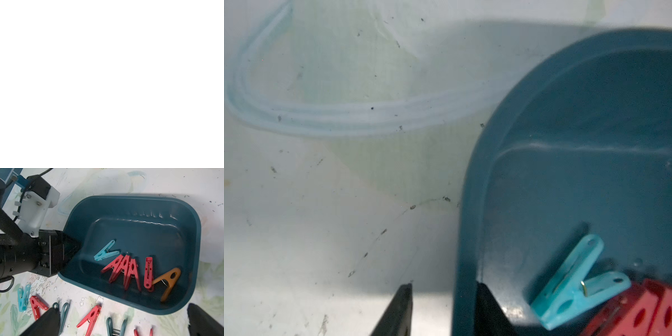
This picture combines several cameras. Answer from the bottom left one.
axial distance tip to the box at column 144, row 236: 18.8 cm
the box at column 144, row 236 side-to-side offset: right 5.0 cm
